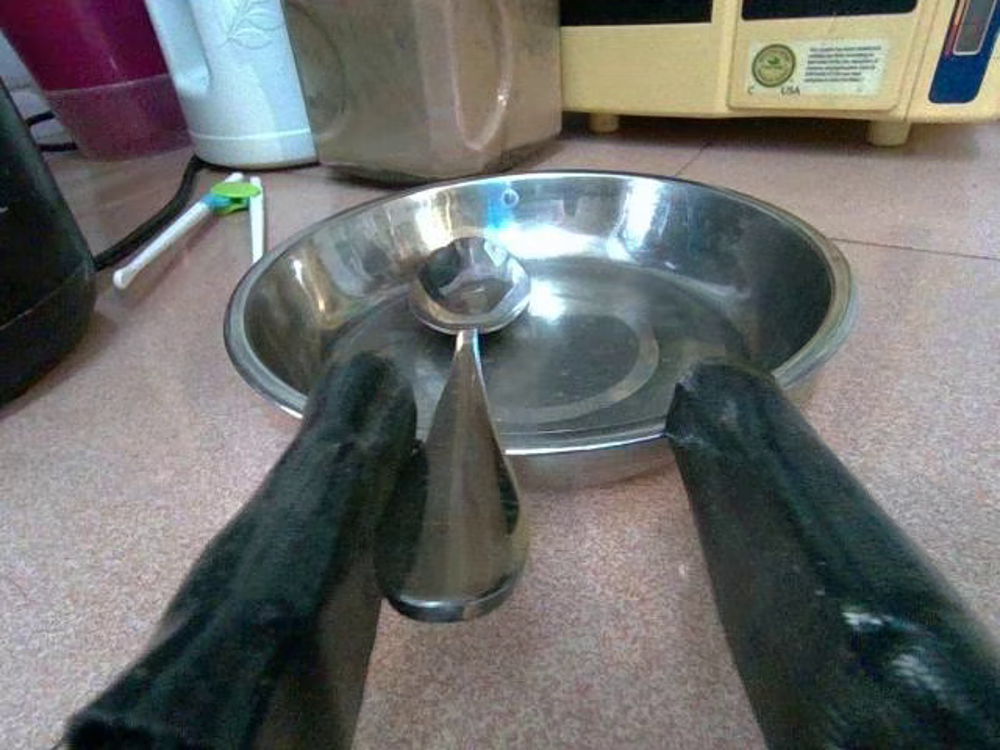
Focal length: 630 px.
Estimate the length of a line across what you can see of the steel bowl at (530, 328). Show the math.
True size ≈ 14.5 cm
Edge pixels: (225, 328), (849, 328)
Apparent size = 849 − 225 = 624 px
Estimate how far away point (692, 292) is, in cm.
20.9
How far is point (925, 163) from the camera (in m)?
0.312
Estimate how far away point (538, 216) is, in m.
0.237
